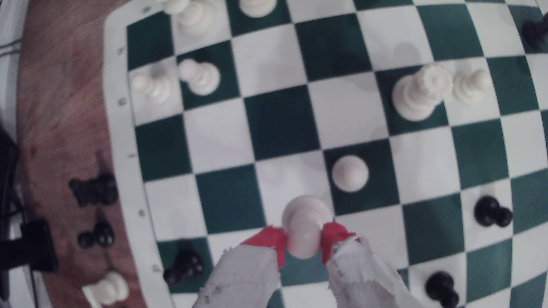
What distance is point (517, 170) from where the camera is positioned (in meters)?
0.173

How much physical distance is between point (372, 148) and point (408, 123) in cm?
2.5

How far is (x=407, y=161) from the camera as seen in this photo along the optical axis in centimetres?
18.4

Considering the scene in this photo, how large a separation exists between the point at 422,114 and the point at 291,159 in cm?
7.6

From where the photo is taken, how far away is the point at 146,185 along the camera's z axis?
0.205m

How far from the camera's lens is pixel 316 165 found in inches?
7.49

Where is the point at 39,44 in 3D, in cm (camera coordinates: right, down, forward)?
(-22.6, -10.6, 21.9)

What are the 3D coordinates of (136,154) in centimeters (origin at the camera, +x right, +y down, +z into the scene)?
(-9.6, -0.4, 20.5)

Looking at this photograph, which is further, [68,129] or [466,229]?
[68,129]

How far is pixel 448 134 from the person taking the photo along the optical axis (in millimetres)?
180

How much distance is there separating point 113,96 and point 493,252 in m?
0.267

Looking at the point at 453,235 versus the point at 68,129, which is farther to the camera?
the point at 68,129

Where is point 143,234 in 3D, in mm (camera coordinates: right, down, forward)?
(-93, 47, 206)

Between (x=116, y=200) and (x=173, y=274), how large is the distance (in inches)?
2.83

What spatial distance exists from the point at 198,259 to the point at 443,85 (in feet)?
0.533

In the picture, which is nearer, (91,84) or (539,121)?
(539,121)

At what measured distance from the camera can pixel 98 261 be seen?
0.701 ft

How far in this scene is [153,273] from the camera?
0.206 metres

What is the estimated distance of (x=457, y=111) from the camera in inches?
7.02

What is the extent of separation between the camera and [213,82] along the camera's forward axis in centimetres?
19.2

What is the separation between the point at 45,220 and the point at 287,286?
205 mm
